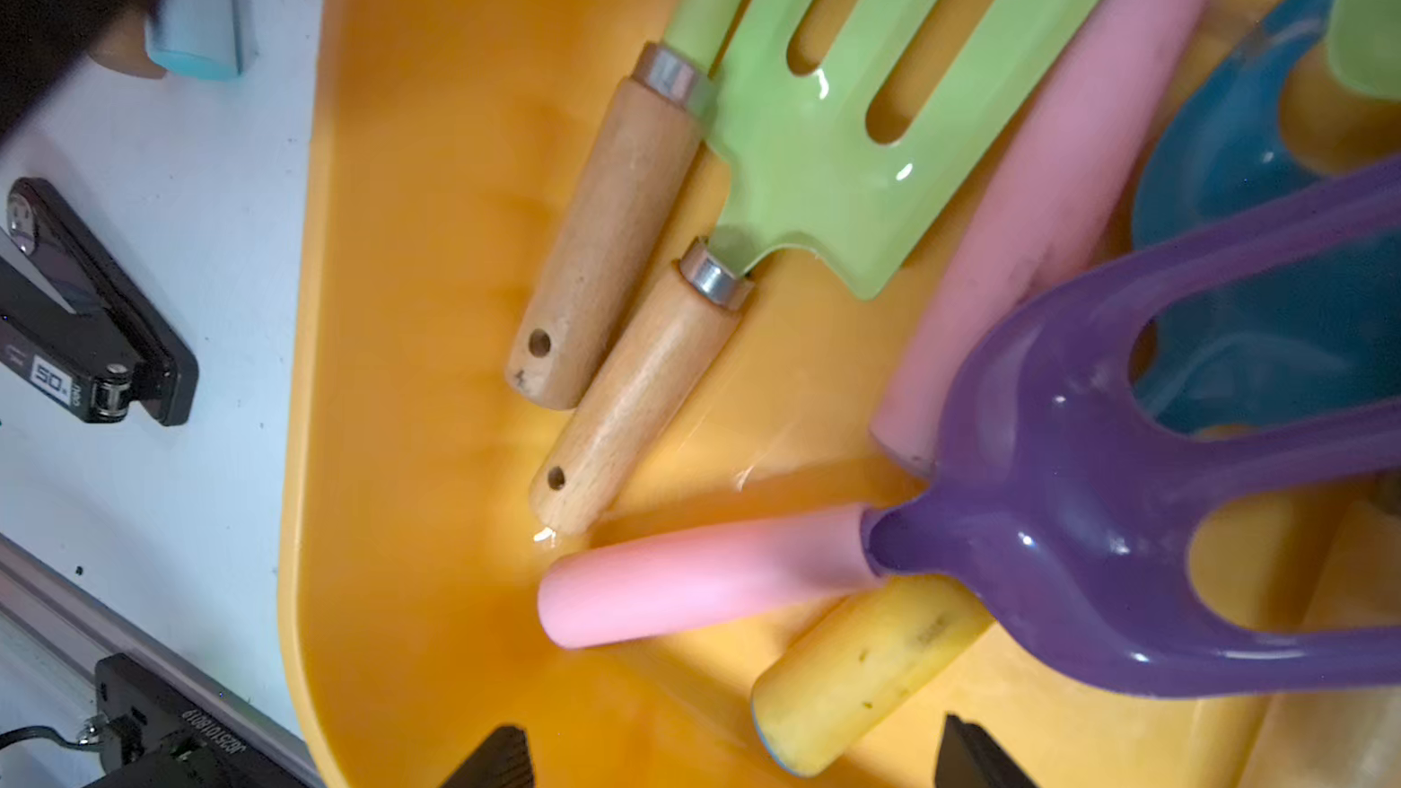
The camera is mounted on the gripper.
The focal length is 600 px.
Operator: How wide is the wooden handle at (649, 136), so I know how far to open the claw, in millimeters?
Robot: It's about 23mm across.
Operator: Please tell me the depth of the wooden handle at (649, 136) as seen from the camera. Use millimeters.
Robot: Roughly 144mm.
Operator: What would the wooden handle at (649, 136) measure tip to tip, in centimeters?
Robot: My estimate is 8.0cm.
